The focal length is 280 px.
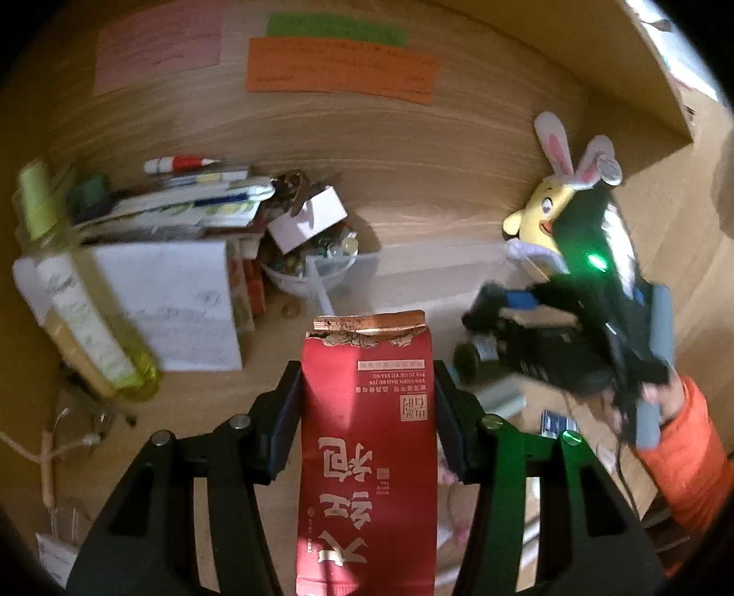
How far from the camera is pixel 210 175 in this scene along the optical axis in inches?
8.29

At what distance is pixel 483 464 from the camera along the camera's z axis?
6.3 cm

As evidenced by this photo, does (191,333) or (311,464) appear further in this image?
(191,333)

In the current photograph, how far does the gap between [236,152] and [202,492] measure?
0.317m

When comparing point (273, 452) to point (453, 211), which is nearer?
point (273, 452)

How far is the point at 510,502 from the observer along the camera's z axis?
0.044 metres

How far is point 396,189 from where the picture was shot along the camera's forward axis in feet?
1.129

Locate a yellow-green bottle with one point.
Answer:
(77, 321)

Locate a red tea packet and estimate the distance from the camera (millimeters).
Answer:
(367, 435), 95 millimeters

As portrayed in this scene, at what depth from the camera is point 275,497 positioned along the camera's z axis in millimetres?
161

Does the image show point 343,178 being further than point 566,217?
Yes

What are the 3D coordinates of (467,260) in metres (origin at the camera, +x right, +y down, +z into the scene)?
(0.118, -0.042, 0.315)

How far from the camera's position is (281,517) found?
0.490 ft

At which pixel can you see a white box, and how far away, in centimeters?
(179,298), 17.1 centimeters

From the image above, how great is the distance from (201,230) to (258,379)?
140 millimetres

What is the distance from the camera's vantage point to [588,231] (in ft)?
0.334

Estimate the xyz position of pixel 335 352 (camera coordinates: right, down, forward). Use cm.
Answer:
(-1.2, 2.2, 11.0)

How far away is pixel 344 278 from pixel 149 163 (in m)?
0.247

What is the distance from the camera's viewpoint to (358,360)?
0.353 ft

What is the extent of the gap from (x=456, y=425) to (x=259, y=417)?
0.061 meters
